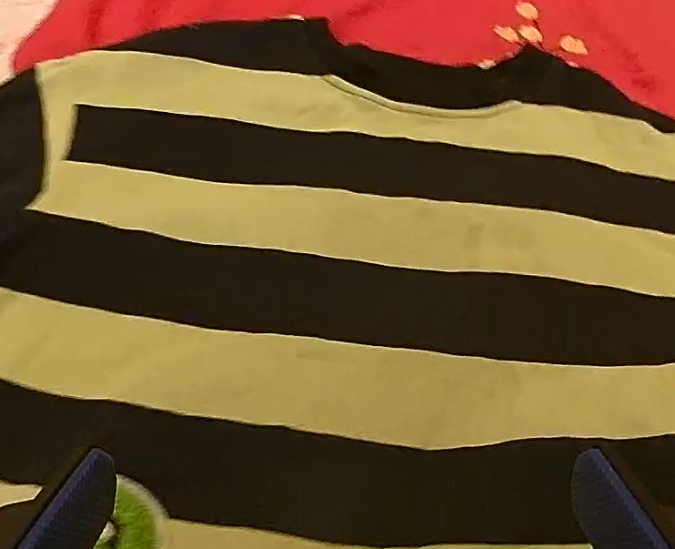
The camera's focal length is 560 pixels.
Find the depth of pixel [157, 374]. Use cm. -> Looking through the camera, pixel [157, 374] is about 21.4 centimeters away.
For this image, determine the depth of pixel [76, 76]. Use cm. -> Pixel [76, 76] has a depth from the camera of 29.5 centimeters.
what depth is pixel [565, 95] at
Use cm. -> Looking through the camera, pixel [565, 95] is about 31.5 centimeters away.
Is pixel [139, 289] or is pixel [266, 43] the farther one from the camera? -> When pixel [139, 289] and pixel [266, 43] are compared by camera distance, the farther is pixel [266, 43].
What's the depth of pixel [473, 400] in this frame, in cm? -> The camera sees pixel [473, 400] at a depth of 21.5 centimeters.
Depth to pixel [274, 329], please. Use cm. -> The z-distance from the camera to pixel [274, 329] is 22.9 centimeters.
